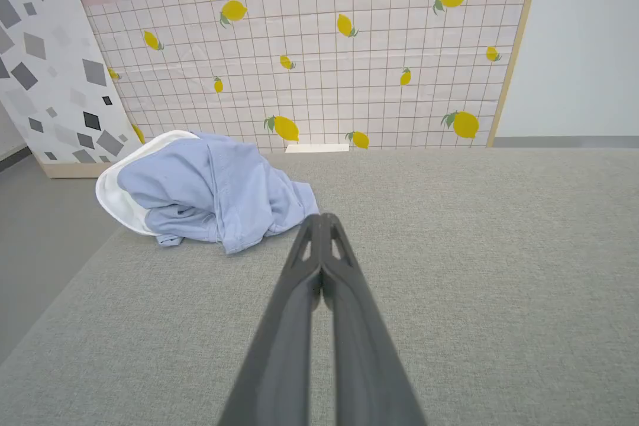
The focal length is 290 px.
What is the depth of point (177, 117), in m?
1.010
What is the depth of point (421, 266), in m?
0.270
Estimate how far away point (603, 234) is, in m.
0.281
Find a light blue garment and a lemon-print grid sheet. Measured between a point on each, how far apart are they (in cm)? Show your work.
Light blue garment: at (219, 199), depth ≈ 32.4 cm
Lemon-print grid sheet: at (372, 74), depth ≈ 86.3 cm
Difference in the image plane ≈ 47.7 cm
Depth difference = 86.3 - 32.4 = 53.9 cm
Total distance = sqrt(difference in the image plane^2 + depth difference^2) = sqrt(47.7^2 + 53.9^2) = 72.0 cm
